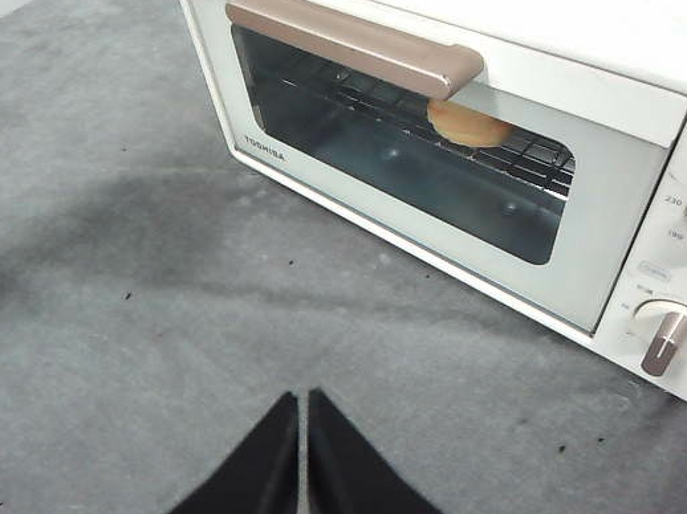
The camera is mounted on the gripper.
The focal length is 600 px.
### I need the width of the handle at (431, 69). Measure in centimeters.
2.3 cm.

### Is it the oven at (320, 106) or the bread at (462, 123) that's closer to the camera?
The bread.

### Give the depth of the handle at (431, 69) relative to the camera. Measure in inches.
9.9 in.

